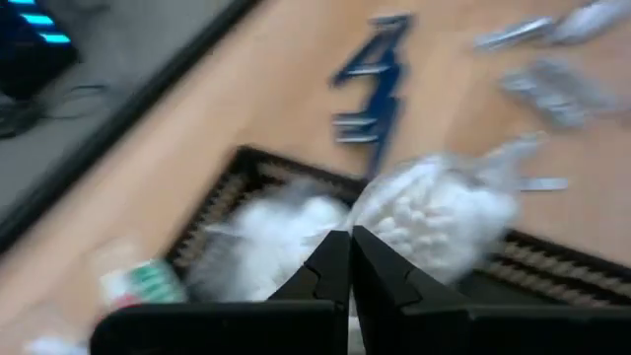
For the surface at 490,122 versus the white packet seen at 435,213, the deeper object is the surface at 490,122.
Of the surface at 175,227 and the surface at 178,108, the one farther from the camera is the surface at 178,108.
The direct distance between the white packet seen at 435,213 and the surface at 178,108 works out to 298 millimetres.
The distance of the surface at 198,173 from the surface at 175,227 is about 54 millimetres.
